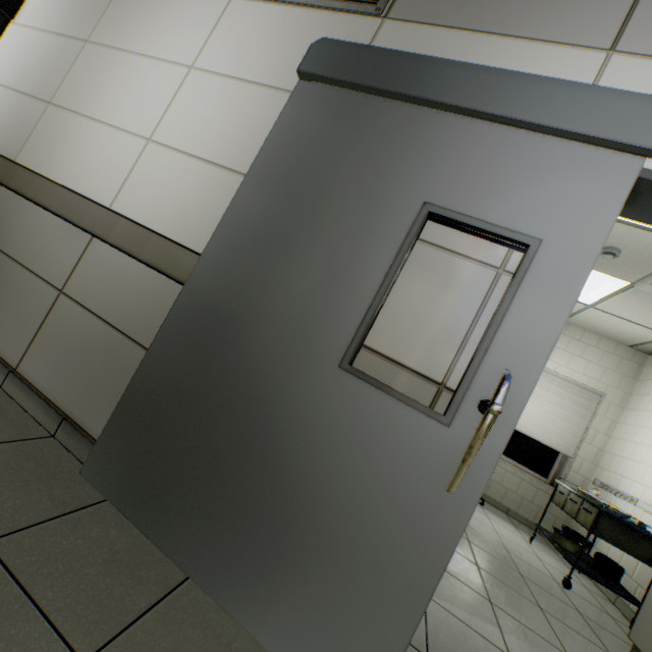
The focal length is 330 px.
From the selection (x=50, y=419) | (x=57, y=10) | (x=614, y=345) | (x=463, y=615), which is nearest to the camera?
(x=50, y=419)

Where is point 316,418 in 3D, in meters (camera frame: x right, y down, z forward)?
(-0.04, 0.35, 1.25)

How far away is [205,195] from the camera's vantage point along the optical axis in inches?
67.1

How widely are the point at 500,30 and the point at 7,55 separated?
3418 millimetres

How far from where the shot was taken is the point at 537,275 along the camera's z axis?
3.75 ft

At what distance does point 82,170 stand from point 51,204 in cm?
27

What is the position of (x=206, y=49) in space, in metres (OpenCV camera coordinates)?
(-0.70, -1.62, 1.91)

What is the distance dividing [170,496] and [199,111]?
197 centimetres

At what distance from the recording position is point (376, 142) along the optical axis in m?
1.41

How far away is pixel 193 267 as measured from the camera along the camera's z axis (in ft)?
5.16

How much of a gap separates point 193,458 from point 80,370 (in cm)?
86

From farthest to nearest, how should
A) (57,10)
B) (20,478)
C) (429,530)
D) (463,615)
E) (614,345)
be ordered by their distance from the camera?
1. (614,345)
2. (57,10)
3. (463,615)
4. (20,478)
5. (429,530)

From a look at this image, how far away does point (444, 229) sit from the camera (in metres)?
1.34

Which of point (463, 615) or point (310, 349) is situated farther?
point (463, 615)

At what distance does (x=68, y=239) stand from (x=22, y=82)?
1486 millimetres

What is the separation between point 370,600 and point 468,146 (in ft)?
5.57

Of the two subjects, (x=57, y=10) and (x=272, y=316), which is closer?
(x=272, y=316)

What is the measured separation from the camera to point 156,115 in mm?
1914

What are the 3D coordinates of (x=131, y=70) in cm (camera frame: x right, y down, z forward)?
(-122, -161, 205)

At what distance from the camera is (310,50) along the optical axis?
1.54 meters

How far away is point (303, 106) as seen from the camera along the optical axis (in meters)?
1.55

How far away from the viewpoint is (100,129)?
2020 millimetres

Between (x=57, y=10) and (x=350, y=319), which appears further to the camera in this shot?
(x=57, y=10)
